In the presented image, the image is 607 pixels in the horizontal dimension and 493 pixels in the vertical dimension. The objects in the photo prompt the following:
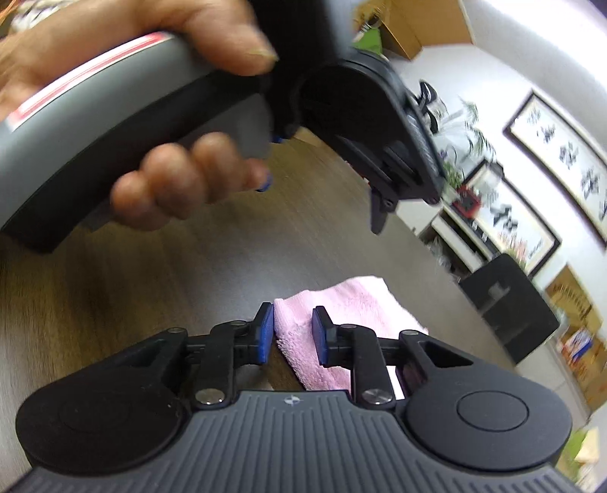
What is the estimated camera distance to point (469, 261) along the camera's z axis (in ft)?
4.261

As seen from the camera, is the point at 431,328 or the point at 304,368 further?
the point at 431,328

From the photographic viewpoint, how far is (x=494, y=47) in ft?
4.361

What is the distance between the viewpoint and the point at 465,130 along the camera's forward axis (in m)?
1.593

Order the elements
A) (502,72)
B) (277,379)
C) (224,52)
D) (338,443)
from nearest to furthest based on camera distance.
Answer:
(338,443) → (224,52) → (277,379) → (502,72)

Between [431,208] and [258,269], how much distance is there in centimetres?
146.6

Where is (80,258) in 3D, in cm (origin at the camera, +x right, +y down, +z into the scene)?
(-10.8, 0.6, 11.2)

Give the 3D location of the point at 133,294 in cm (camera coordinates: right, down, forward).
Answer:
(-7.8, 2.3, 11.9)

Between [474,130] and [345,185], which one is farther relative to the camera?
[474,130]

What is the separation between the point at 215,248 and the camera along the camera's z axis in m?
0.180

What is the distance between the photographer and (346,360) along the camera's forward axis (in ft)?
0.292

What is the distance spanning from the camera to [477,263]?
4.162 ft

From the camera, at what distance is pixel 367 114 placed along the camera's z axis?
0.366ft

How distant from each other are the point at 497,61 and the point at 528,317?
204.0 cm

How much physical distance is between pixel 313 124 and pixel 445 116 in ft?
6.602

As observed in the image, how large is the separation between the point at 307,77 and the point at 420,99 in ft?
4.861

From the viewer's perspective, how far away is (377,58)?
0.095m

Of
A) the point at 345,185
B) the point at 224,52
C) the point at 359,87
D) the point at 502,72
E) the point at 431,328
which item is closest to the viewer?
the point at 224,52

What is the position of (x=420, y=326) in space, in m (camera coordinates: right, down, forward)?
(0.137, 0.085, 0.272)

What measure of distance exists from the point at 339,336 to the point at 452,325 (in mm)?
317

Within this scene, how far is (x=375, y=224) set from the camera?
0.599ft

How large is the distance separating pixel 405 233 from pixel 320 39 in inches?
19.05

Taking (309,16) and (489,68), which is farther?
(489,68)
